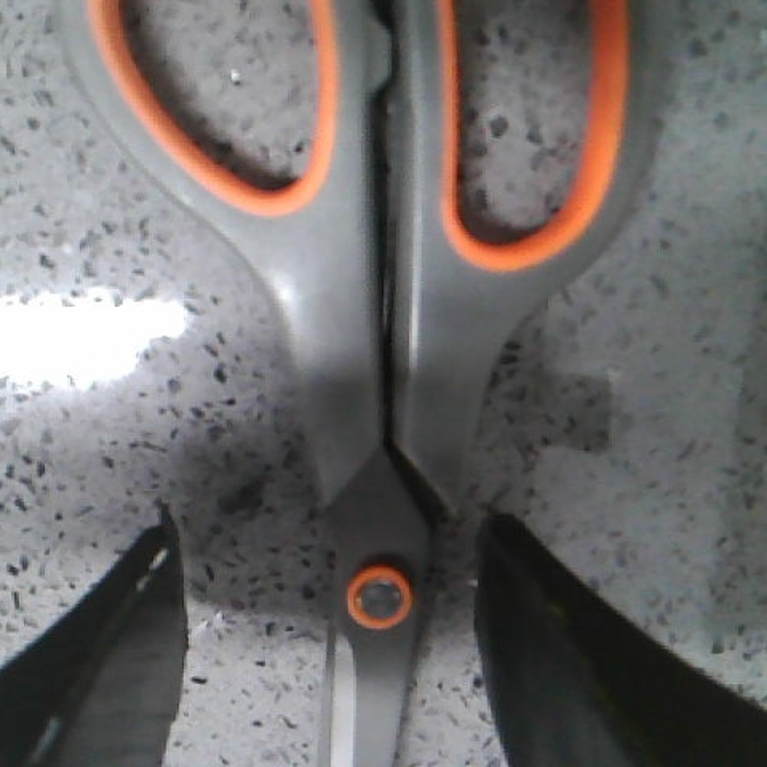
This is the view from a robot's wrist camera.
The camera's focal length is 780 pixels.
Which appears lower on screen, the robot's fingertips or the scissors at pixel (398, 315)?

The robot's fingertips

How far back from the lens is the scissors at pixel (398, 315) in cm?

Around 11.3 centimetres

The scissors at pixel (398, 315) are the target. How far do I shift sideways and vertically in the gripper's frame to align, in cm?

Right: 1.0 centimetres; up: 3.8 centimetres

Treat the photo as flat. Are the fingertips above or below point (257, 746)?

Above

